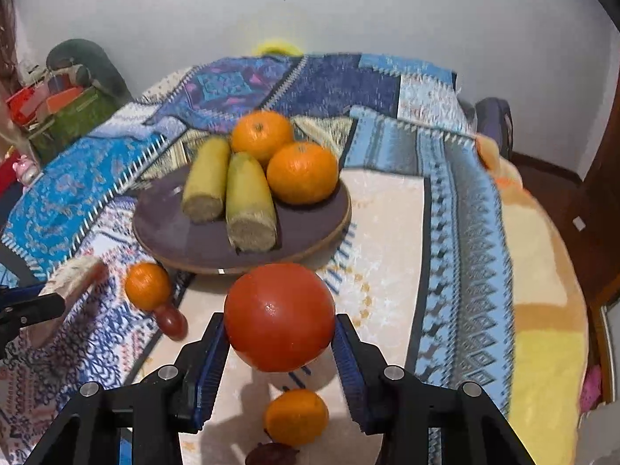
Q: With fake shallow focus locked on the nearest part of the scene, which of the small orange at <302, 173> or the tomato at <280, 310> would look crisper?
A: The tomato.
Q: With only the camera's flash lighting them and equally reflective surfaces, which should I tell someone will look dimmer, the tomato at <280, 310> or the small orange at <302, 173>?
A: The small orange.
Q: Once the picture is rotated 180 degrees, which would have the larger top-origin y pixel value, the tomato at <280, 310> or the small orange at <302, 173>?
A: The small orange.
